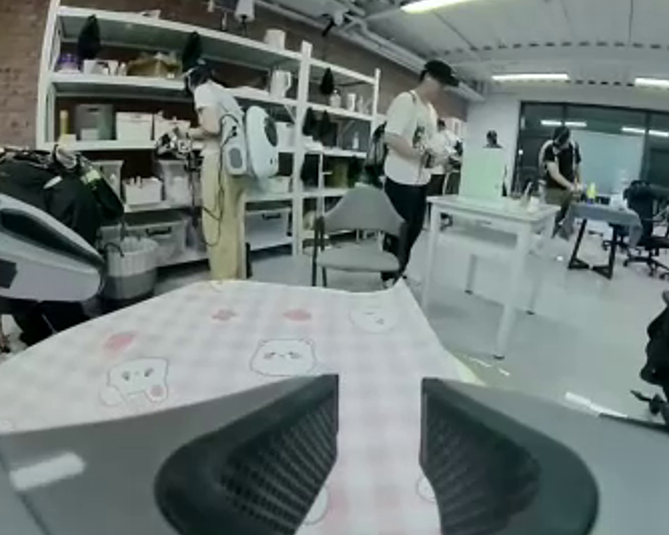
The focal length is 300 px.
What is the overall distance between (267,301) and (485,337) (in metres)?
1.543

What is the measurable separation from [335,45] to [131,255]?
314.1cm

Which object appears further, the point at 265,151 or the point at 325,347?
the point at 265,151

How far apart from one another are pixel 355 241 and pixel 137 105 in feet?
8.422

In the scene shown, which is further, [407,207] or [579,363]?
[407,207]

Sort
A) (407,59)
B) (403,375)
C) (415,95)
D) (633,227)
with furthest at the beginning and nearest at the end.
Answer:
(407,59), (633,227), (415,95), (403,375)

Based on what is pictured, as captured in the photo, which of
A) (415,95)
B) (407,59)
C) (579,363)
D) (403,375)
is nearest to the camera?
(403,375)

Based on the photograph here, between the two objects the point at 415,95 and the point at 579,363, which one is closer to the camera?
the point at 579,363

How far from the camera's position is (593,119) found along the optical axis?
3565 mm

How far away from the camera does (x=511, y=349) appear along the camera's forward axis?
151.3cm

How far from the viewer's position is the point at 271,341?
41.2cm

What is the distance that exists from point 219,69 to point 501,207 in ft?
8.681

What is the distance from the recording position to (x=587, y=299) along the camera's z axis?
6.613 ft

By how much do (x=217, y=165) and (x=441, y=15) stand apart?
3.289 m

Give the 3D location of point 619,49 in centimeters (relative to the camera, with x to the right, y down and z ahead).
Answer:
(353.9, -271.6, 215.5)

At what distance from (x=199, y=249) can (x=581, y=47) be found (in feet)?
16.571

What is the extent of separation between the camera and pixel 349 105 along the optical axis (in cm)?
286.7

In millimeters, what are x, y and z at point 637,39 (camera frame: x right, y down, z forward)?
(3485, -2629, 1816)

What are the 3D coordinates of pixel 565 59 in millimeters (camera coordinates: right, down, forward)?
(3054, -2784, 2734)

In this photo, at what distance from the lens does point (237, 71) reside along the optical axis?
2.495 m

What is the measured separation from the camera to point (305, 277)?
8.153 feet

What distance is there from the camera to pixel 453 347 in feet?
5.163

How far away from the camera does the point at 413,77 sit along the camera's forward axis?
4060 millimetres
